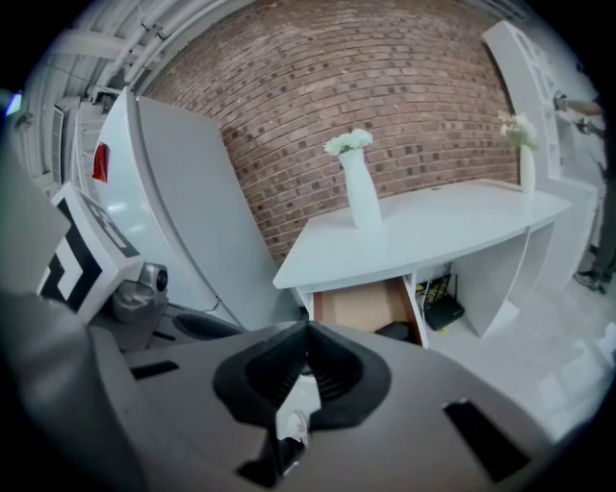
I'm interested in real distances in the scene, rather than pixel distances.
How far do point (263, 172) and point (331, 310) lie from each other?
80.9 centimetres

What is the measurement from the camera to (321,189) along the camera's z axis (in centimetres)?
78.9

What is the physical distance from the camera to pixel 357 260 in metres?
0.317

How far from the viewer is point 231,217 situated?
25.32 inches

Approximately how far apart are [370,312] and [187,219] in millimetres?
691

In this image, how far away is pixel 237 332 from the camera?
121mm

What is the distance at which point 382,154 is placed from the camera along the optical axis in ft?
2.173

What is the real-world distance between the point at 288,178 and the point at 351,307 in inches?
28.71

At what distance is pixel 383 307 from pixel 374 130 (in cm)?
85.2

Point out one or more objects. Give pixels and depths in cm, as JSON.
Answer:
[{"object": "drawer", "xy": [362, 306], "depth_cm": 46.3}, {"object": "umbrella", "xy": [395, 331], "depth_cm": 32.3}]

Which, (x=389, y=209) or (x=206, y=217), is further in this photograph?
(x=389, y=209)

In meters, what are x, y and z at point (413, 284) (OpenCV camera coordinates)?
(0.285, 0.104, 0.345)

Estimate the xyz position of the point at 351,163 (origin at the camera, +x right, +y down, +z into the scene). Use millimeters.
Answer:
(123, -245, 383)

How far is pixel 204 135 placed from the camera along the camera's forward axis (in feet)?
1.687

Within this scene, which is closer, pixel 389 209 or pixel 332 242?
pixel 332 242

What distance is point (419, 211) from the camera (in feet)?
1.432

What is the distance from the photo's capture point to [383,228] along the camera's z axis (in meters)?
0.418

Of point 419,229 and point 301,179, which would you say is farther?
point 301,179
